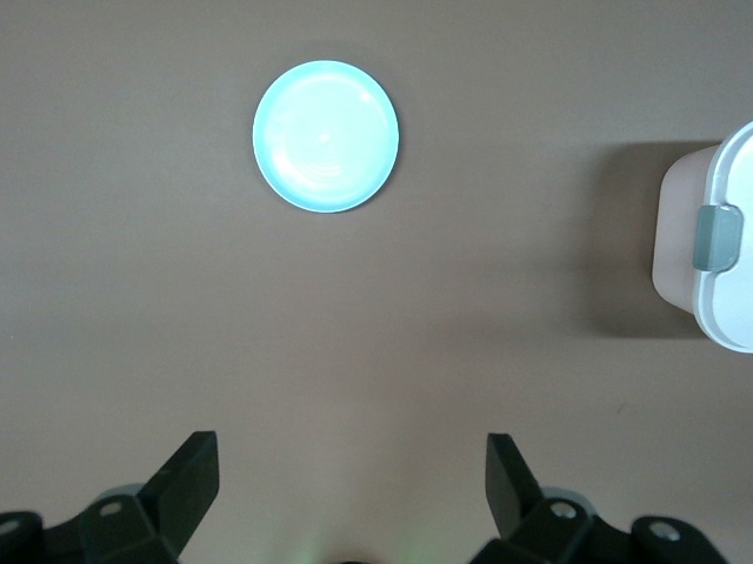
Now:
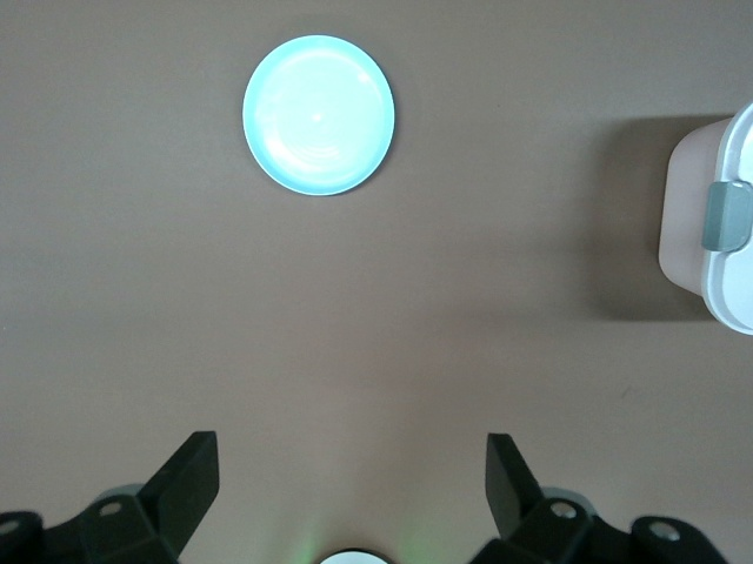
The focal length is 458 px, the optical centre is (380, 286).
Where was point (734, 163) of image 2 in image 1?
[722, 188]
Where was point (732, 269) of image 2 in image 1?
[721, 289]
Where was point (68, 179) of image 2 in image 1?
[82, 193]
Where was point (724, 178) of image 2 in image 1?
[712, 201]
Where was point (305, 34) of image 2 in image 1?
[314, 59]
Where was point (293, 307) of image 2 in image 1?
[297, 320]
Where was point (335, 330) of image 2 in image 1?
[338, 343]
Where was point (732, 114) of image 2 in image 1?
[720, 141]
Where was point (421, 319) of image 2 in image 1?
[422, 333]
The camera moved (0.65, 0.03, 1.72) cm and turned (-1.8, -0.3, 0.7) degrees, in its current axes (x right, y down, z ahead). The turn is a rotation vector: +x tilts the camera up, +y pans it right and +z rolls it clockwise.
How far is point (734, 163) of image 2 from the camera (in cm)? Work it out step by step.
Same point in image 1: (722, 188)
Lens distortion: small
Corrected for the turn = (722, 188) rotated by (1.8, 0.3, -0.7) degrees = (727, 168)
Shift in x = 727 − 734 = -7 px, too small to triangulate
Depth by eye ≈ 41.4 cm
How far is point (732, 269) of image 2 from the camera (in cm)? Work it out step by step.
Same point in image 1: (721, 289)
Lens distortion: small
Corrected for the turn = (721, 289) rotated by (1.8, 0.3, -0.7) degrees = (725, 270)
Shift in x = 725 − 732 = -7 px, too small to triangulate
Depth by eye ≈ 43.0 cm
